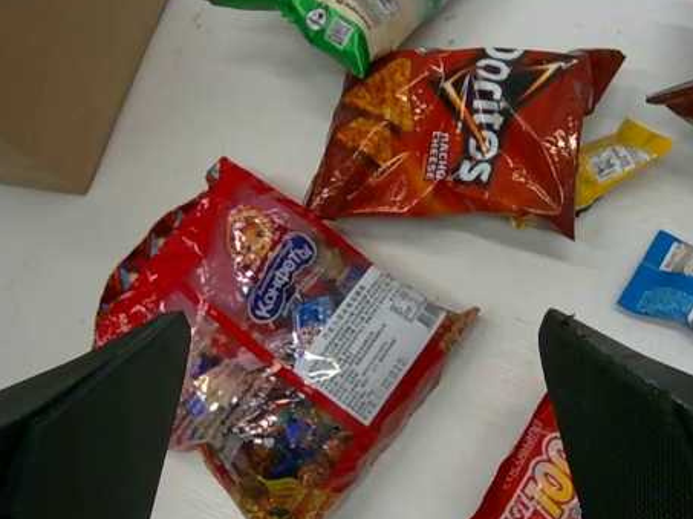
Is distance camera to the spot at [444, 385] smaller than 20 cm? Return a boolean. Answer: false
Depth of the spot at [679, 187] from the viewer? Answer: ~42.2 cm
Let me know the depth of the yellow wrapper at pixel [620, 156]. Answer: ~40.4 cm
